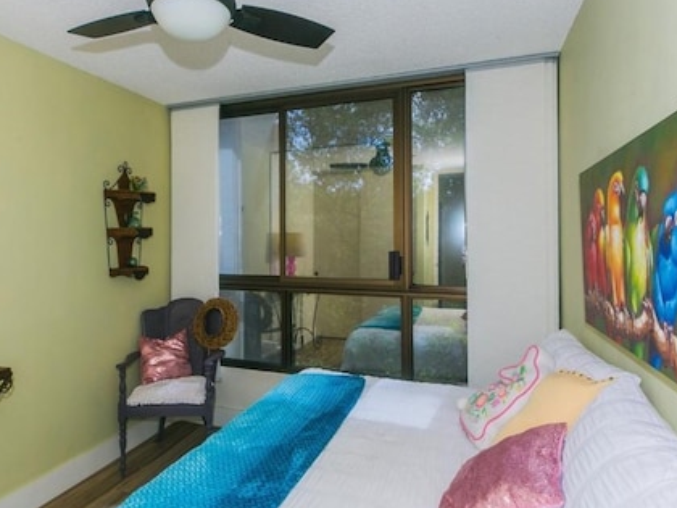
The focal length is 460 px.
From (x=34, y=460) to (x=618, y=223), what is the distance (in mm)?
3092

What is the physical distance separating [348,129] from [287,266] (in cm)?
112

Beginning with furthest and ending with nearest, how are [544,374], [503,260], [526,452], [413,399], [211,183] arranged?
[211,183] → [503,260] → [413,399] → [544,374] → [526,452]

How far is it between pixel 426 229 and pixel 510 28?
1.29 meters

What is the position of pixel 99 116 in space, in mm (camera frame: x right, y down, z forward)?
(-1613, -923, 2876)

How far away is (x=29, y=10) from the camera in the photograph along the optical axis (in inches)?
77.7

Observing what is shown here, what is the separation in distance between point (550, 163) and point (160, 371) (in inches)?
111

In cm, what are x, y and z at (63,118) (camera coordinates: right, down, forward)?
(-169, -83, 260)

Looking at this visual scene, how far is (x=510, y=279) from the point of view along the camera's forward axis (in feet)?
9.70

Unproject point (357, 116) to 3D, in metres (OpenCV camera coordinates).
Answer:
(0.12, -1.00, 3.33)

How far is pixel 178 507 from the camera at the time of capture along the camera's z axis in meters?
1.38

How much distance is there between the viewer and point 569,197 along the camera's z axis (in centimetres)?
265

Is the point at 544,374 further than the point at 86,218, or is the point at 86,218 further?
the point at 86,218

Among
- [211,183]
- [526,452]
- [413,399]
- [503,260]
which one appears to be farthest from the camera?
[211,183]

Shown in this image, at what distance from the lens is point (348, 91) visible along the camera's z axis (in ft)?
10.7

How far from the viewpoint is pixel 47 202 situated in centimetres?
253

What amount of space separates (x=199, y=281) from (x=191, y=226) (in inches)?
17.5

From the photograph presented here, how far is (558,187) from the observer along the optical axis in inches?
113

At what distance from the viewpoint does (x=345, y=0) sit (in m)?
2.07

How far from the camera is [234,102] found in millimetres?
3459

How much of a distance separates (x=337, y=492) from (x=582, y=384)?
89cm

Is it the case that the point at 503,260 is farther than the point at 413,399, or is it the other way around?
the point at 503,260

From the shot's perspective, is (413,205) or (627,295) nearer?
(627,295)
